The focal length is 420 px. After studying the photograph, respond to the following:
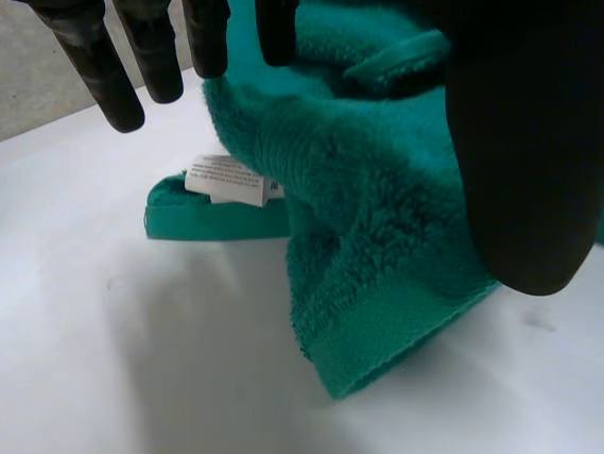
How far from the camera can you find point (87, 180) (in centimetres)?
34.9

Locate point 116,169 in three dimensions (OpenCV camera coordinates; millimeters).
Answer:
(-161, -50, 356)

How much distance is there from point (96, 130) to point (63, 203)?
0.21 meters

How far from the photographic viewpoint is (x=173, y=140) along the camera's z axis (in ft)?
1.25

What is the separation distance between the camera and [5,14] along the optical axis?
0.54m

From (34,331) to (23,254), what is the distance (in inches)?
3.54

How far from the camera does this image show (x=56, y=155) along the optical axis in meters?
0.44

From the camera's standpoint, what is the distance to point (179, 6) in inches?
25.93

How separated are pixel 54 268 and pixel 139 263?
6.0 cm

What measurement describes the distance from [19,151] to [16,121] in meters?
0.13

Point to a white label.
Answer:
(227,180)

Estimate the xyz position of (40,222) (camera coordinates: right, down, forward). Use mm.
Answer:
(-192, -3, 299)

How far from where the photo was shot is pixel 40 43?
1.889 feet

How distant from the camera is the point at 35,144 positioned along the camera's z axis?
51.5 cm

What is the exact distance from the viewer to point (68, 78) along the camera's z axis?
0.61 meters
